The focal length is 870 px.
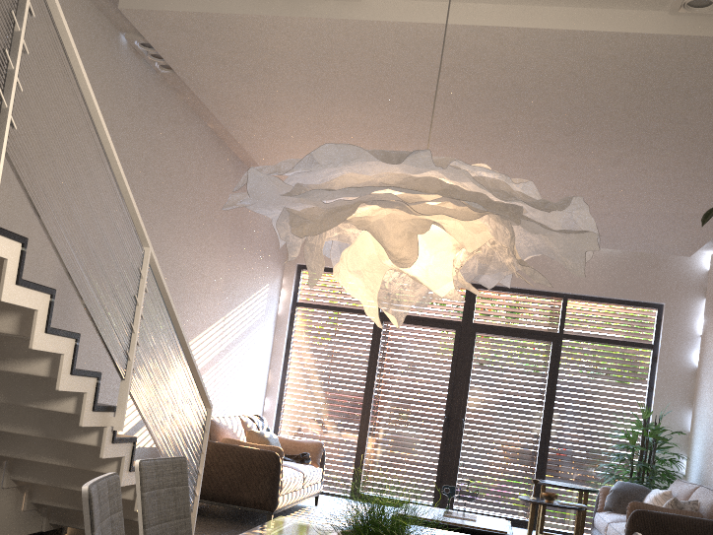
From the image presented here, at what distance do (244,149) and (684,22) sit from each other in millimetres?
4361

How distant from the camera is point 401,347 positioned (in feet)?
36.6

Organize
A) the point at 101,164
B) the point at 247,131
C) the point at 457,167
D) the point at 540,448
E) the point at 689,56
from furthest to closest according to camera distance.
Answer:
1. the point at 540,448
2. the point at 247,131
3. the point at 689,56
4. the point at 101,164
5. the point at 457,167

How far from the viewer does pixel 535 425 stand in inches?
423

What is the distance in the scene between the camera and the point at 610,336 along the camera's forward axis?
10.8m

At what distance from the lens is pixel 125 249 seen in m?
4.38

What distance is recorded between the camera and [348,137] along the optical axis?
7.49 metres

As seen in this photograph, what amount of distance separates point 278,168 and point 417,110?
4.26 meters

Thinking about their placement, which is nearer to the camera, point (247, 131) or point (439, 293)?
point (439, 293)

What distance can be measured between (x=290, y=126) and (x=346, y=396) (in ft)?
15.5

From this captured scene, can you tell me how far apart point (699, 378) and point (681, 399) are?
33cm

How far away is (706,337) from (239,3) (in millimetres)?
7170

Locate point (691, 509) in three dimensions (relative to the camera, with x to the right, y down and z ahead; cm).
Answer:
(284, 206, 741)

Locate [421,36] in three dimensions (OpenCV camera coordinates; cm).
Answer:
(38, -136, 536)

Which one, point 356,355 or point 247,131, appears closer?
point 247,131

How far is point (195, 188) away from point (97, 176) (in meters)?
3.91

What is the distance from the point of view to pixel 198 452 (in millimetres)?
5804

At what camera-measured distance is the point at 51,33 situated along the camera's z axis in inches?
139

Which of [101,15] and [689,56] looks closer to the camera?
[689,56]

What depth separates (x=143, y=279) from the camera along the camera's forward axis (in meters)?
4.63

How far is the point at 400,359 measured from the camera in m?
11.1

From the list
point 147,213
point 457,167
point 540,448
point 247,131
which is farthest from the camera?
point 540,448

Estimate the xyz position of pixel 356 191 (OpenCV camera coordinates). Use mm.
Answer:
(-3, -197, 2322)
